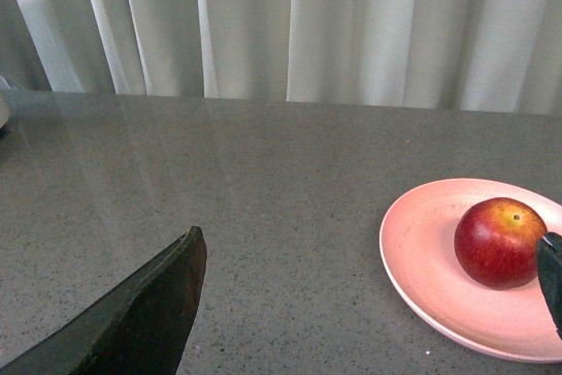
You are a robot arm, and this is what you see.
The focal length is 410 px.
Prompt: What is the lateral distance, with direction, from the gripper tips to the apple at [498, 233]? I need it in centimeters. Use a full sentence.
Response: Relative to the jaws, the side-to-side position of the apple at [498, 233] is 13.7 centimeters right.

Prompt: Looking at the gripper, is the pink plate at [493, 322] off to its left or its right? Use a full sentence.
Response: In the photo, the pink plate at [493, 322] is found to the right of the gripper.

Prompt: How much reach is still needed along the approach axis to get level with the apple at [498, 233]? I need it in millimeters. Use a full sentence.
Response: Looking down the gripper's axis, the fingertips are behind the apple at [498, 233] by 194 millimeters.

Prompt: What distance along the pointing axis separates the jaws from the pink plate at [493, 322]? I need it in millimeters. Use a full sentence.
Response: Measured along the approach axis, the fingertips are short of the pink plate at [493, 322] by 156 millimeters.

